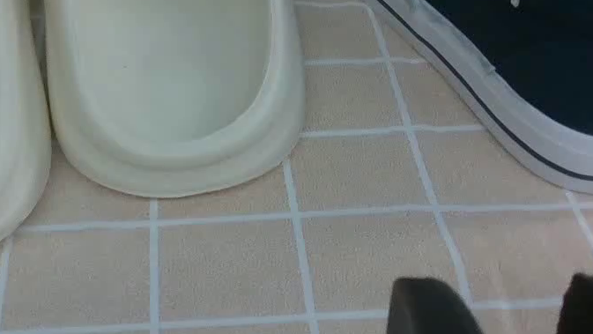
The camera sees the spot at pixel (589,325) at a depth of 11.4cm.
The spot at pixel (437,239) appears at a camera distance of 27.9cm.
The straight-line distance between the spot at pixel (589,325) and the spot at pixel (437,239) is 16.4cm.
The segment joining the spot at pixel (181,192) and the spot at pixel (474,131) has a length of 11.7cm.
